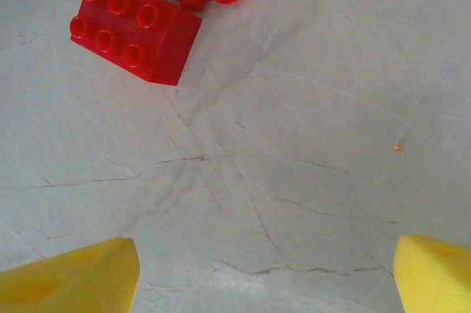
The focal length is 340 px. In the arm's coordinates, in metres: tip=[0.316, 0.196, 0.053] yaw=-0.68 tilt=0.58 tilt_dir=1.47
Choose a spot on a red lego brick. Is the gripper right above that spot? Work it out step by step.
Red lego brick: pixel (142, 32)
Going straight down, the gripper lands at: (300, 219)
Offset right in the picture ≈ -0.057 m
Offset up in the picture ≈ 0.075 m
Picture right, in the arm's axes = (cos(yaw), sin(yaw)) = (cos(-0.68), sin(-0.68)) = (0.778, -0.629)
Picture up, in the arm's axes = (-sin(yaw), cos(yaw)) = (0.629, 0.778)
Move = offset right * picture right + offset up * picture up = -0.057 * (0.778, -0.629) + 0.075 * (0.629, 0.778) = (0.003, 0.094) m
New position = tip + move = (0.316, 0.196) + (0.003, 0.094) = (0.319, 0.290) m
Distance to move = sqrt(0.003^2 + 0.094^2) = 0.094 m
Lined up (within 0.02 m)? 0.094 >= 0.02, so no
